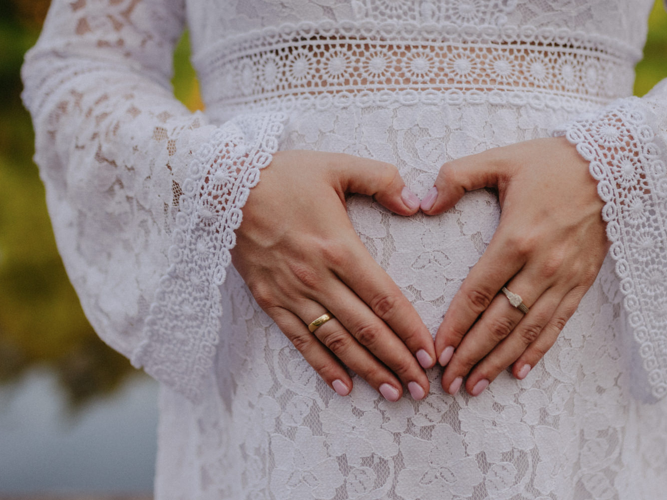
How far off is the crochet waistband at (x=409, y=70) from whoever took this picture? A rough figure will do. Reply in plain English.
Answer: That's 521 mm.
